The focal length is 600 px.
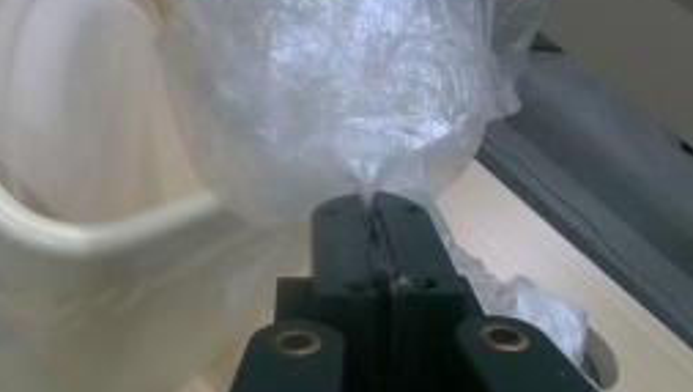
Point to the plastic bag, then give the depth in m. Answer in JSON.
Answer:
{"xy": [360, 47], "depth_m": 0.126}

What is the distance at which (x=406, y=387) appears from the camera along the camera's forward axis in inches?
3.14

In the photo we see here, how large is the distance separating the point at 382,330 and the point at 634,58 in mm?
1487

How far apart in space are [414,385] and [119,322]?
0.110m

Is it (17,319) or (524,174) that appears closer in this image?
(17,319)

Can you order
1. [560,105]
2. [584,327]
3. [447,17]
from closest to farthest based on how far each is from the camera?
1. [447,17]
2. [584,327]
3. [560,105]

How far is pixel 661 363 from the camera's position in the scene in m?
0.397

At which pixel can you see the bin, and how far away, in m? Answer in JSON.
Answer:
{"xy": [4, 242], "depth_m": 0.127}

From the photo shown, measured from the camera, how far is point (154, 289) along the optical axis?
16.0 centimetres

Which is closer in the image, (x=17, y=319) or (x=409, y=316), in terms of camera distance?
(x=409, y=316)

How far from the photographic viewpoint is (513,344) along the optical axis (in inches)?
2.77

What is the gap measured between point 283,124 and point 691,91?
4.753ft

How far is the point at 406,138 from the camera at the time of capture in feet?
0.398

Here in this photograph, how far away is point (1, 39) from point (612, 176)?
1.790 metres

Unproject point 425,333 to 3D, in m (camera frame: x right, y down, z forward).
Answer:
(0.010, 0.018, 0.079)

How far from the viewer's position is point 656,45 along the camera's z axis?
1342 mm

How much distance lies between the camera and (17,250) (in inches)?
5.02

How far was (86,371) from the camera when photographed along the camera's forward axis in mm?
181

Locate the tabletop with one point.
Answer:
[593, 357]

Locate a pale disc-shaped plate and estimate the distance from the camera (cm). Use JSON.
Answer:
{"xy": [58, 78], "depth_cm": 17.8}

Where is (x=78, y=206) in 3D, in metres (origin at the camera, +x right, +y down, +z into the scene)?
(-0.081, 0.003, 0.174)
